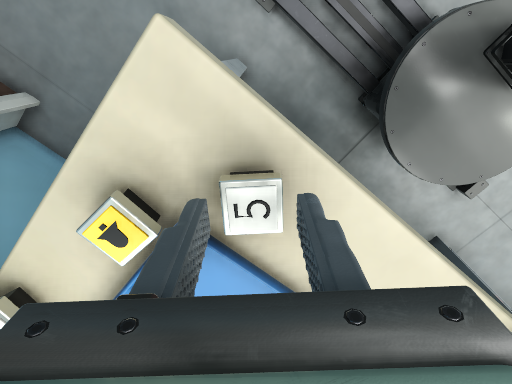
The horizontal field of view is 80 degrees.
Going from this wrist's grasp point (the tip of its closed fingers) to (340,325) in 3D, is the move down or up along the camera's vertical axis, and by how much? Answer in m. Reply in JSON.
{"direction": "down", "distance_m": 0.018}

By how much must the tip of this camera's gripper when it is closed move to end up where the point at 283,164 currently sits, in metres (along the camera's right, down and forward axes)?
(0.018, -0.027, 0.020)

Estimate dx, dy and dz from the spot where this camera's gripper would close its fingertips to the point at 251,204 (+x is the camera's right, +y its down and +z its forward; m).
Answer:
(-0.001, -0.004, 0.000)

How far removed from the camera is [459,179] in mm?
786

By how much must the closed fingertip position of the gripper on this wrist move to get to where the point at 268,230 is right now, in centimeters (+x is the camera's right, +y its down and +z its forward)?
(0.9, 1.1, 0.8)

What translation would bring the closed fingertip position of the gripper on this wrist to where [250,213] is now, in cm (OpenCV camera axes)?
(-0.1, 0.1, 0.2)

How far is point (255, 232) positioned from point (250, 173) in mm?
35

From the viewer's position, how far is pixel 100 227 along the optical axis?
17.0 cm

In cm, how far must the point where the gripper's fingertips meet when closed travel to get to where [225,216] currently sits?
1.7

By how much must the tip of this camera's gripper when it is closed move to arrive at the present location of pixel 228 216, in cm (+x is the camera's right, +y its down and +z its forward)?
(-1.3, 0.3, 0.4)

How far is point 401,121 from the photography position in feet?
2.385

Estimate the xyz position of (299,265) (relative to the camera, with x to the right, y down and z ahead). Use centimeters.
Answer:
(3.0, 5.1, 21.4)

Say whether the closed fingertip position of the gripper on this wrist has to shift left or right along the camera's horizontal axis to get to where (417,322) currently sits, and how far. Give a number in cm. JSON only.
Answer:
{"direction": "right", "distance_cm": 3.6}

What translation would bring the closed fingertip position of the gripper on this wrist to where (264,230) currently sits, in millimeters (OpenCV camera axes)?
(6, 11, 8)

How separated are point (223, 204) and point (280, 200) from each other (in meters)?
0.031

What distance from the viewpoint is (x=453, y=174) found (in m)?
0.781

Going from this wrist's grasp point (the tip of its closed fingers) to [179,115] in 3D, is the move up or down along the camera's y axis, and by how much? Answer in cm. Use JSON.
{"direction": "up", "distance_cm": 5.4}

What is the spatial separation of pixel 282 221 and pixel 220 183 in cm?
4.1

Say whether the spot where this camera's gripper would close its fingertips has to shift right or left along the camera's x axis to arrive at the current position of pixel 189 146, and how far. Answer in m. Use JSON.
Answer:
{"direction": "left", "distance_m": 0.037}

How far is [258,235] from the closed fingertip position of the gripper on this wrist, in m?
0.044
